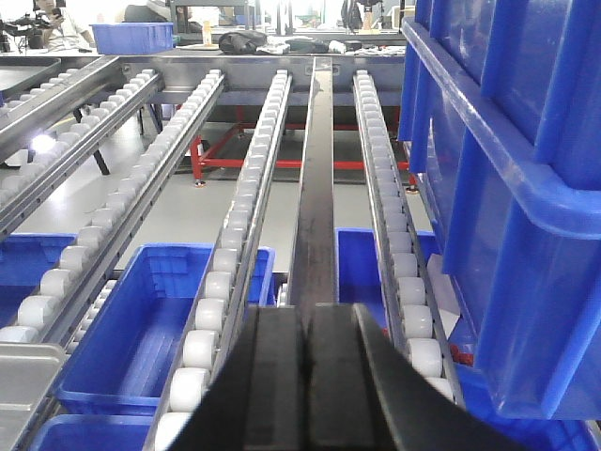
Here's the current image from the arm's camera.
Operator: Say which is more distant from the camera: point (482, 337) or the dark rail seen at (314, 188).
Robot: The dark rail seen at (314, 188).
Operator: Quick one: depth of point (451, 90)? Measure in centimeters.
Robot: 35.3 cm.
Operator: The dark rail seen at (314, 188) is how far from point (281, 416)? Measure in centimeters.
Robot: 50.6 cm.
Operator: Please estimate how far point (459, 40) lies from point (451, 90). Measure in centimeters.
Robot: 7.7 cm.
Operator: Distance, point (177, 162) to point (491, 216)? Measure in centimeters.
Robot: 53.3 cm.
Operator: Which has the larger distance to the camera, point (459, 40) or point (18, 142)?
Robot: Point (18, 142).
